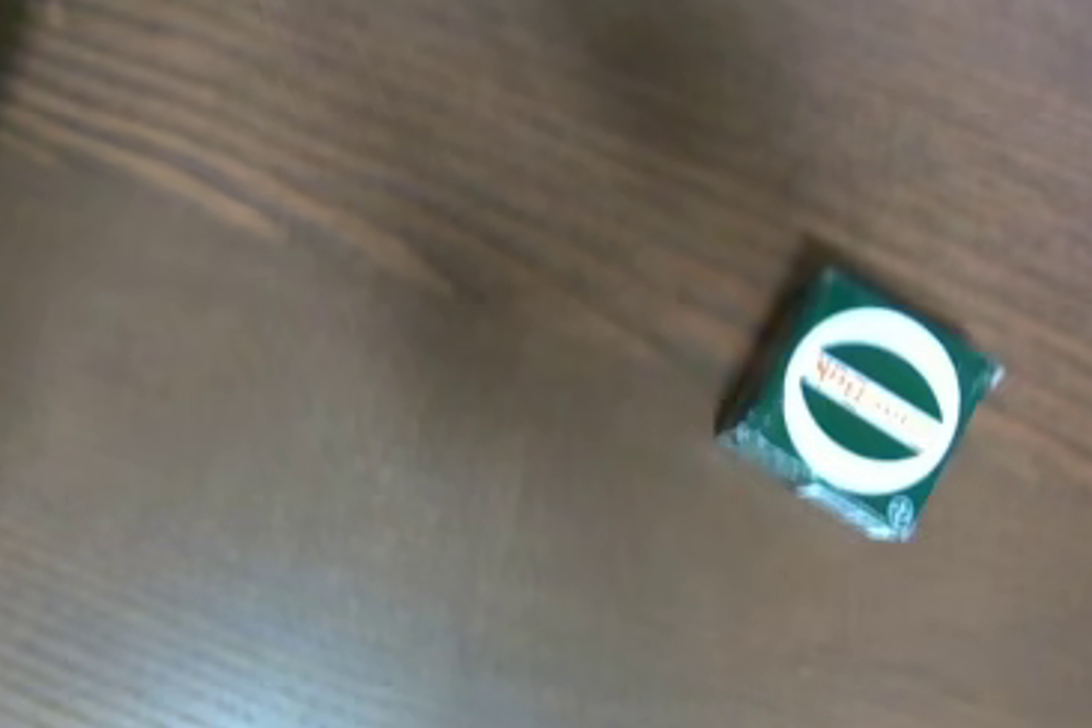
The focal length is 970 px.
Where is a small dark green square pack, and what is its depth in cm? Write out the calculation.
Position in the image: (878, 383)
Endpoints: (810, 496), (916, 317)
Span in pixels = √((916 - 810)² + (496 - 317)²) = 208 px
Physical span ≈ 6.5 cm
Depth = focal length · physical span / span in pixels = 970 · 6.5 / 208 = 30.3 cm
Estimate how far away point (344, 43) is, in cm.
32.9
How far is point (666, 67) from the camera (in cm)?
33.2
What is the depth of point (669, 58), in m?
0.332
